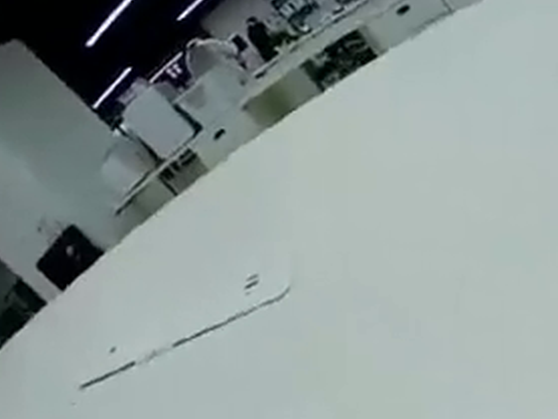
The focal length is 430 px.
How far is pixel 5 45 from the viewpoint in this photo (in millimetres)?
2861

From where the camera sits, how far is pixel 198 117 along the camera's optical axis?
2.284 m

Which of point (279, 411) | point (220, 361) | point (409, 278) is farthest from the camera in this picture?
point (220, 361)

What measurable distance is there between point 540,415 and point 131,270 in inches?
27.32

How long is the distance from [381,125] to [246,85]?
82.67 inches

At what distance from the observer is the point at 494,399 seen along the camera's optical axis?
0.426 feet

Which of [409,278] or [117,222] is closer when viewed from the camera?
[409,278]

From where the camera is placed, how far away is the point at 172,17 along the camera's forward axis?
5.617 metres

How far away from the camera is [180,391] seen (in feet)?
0.891

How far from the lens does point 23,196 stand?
99.38 inches

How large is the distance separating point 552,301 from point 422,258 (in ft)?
0.289

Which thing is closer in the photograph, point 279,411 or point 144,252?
point 279,411

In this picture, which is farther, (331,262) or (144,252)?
(144,252)

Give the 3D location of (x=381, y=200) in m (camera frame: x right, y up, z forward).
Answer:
(0.078, 0.009, 0.316)

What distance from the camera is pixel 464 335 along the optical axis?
16.5 cm

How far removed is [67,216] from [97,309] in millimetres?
2172

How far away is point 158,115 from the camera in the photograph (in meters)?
2.296

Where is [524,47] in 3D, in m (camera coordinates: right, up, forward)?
(0.263, 0.186, 0.377)

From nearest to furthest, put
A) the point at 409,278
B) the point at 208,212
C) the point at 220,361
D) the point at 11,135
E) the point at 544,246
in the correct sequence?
the point at 544,246 < the point at 409,278 < the point at 220,361 < the point at 208,212 < the point at 11,135

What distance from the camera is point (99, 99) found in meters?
5.279

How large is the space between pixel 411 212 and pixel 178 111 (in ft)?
7.240

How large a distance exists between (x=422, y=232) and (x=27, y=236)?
3.051 metres

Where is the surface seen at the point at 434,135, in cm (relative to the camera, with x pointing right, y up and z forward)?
(13.4, 6.8, 34.8)
